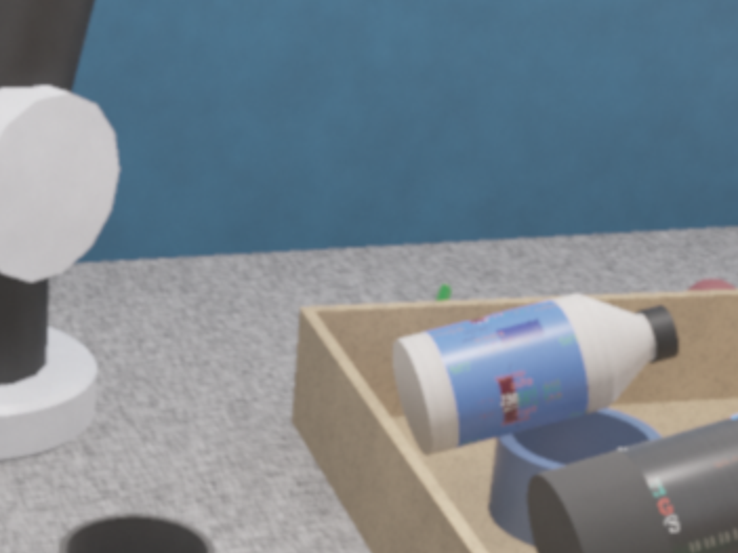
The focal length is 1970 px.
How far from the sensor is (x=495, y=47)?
4.795 ft

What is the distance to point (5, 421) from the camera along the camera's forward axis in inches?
43.00

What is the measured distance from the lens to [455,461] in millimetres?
1149

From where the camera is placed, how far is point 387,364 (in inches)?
46.62

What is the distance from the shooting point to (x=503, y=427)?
1.049 m

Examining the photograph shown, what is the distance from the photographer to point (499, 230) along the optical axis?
59.85 inches

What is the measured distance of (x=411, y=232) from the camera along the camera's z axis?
149.3 cm
